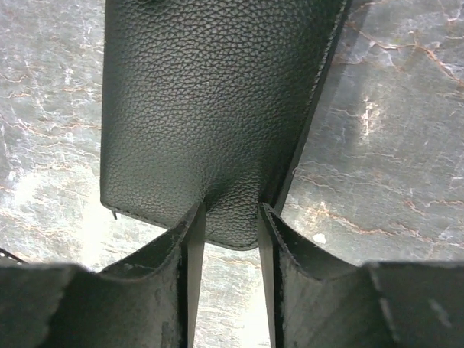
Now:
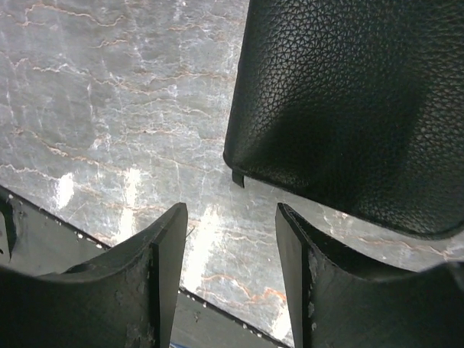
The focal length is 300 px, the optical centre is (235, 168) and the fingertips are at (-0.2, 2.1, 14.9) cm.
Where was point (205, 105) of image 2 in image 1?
[95, 150]
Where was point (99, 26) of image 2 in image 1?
[7, 81]
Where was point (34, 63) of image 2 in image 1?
out of view
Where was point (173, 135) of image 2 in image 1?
[73, 172]
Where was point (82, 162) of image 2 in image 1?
[0, 190]
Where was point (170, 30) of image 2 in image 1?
[63, 91]
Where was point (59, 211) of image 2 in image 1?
out of view
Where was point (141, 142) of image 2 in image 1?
[49, 176]
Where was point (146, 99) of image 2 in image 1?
[49, 142]
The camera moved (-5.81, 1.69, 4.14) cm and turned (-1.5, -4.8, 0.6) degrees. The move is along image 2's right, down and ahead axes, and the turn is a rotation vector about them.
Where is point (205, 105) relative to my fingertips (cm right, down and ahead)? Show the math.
Match in image 1: (95, 150)
Lens distortion: small
Corrected for the turn = (95, 150) rotated by (1.5, 4.8, -0.6) degrees = (124, 144)
Disparity in x = 124 - 205 = -81 px
Pixels from centre = 124 - 235 = -111 px
Depth = (focal length * move right - pixels from centre * move ahead) / disparity = (300 * (-5.81) - (-111) * 4.14) / (-81) = (-1743 - (-459.54)) / (-81) = -1283.46 / (-81) = 15.8 cm
Right of the camera = (x - centre x) * depth / focal length = (205 - 235) * 15.8 / 300 = -1.6 cm
Down from the camera = (y - centre y) * depth / focal length = (105 - 168) * 15.8 / 300 = -3.3 cm
Offset = (right, down, depth) - fingertips = (-1.6, -3.3, 15.8) - (-0.2, 2.1, 14.9) = (-1.4, -5.4, 0.9) cm
Is that point where the fingertips would close? no
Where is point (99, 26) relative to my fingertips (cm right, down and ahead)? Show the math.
Match in image 1: (7, 81)
Lens distortion: small
Corrected for the turn = (7, 81) rotated by (1.5, 4.8, -0.6) degrees = (42, 80)
Disparity in x = 42 - 99 = -57 px
Pixels from centre = 42 - 235 = -193 px
Depth = (focal length * move right - pixels from centre * move ahead) / disparity = (300 * (-5.81) - (-193) * 4.14) / (-57) = (-1743 - (-799.02)) / (-57) = -943.98 / (-57) = 16.6 cm
Right of the camera: about -7.6 cm
Down from the camera: about -7.9 cm
Offset = (right, down, depth) - fingertips = (-7.6, -7.9, 16.6) - (-0.2, 2.1, 14.9) = (-7.4, -10.0, 1.7) cm
Is that point where the fingertips would close? no
